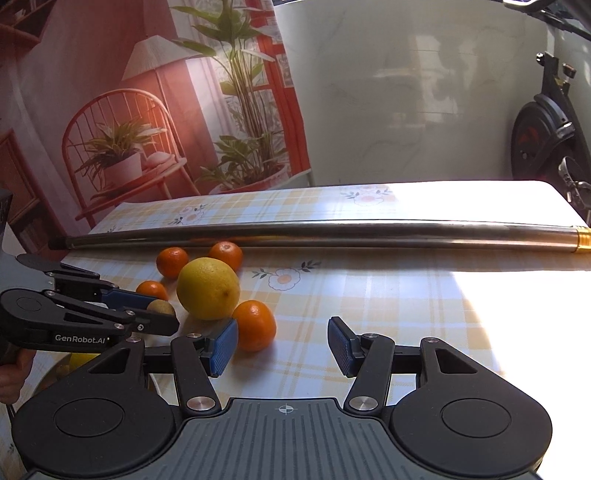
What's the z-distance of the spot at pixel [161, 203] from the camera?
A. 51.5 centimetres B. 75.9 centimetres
A
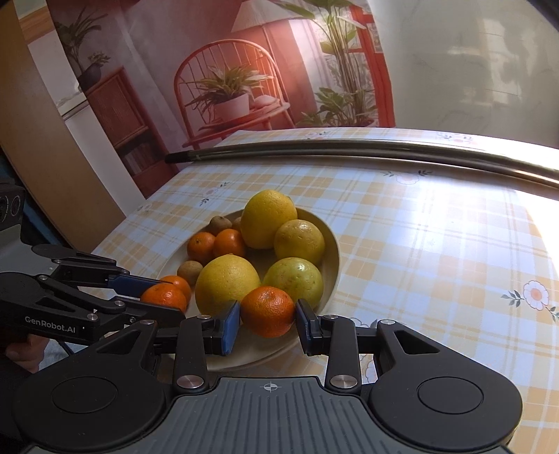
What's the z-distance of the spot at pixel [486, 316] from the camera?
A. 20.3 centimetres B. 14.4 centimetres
B
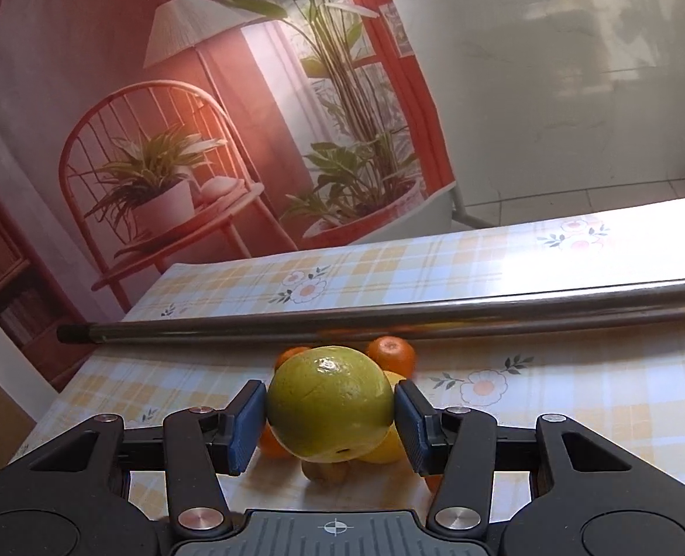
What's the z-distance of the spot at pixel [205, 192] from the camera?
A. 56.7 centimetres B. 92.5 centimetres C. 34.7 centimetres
B
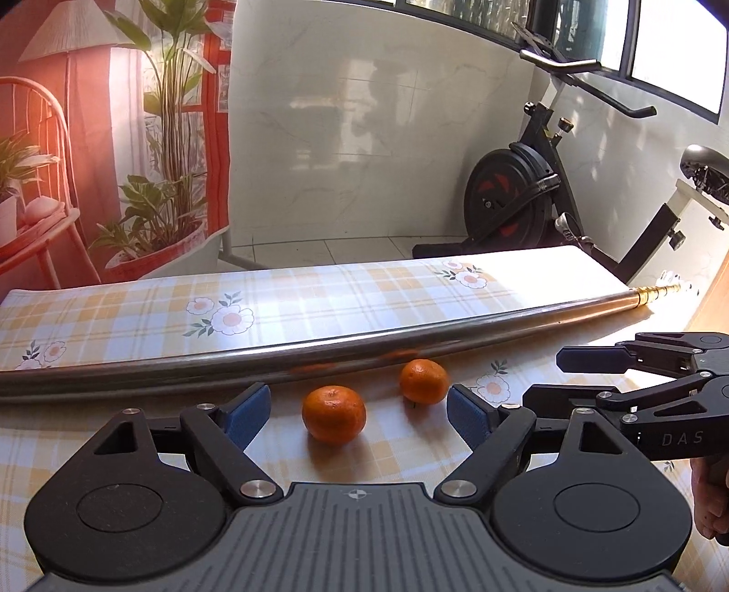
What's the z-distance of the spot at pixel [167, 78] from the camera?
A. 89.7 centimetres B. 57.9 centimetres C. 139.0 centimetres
B
